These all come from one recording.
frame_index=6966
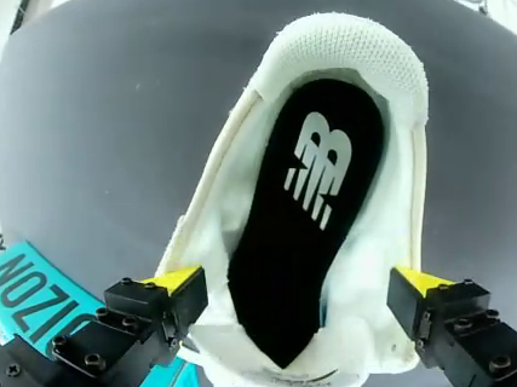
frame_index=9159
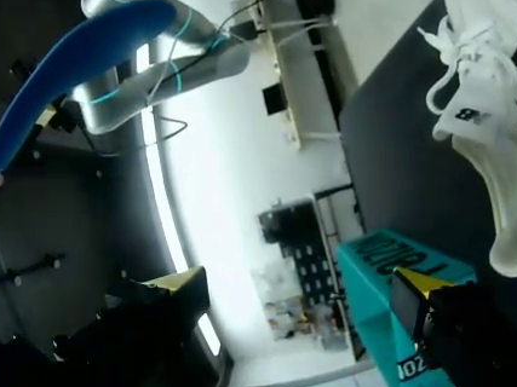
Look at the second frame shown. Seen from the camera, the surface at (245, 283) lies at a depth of 3323 millimetres.
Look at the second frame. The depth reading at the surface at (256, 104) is 3120 millimetres.
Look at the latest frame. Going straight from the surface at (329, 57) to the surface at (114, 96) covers 3081 millimetres.
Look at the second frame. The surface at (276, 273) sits 3087 millimetres from the camera.
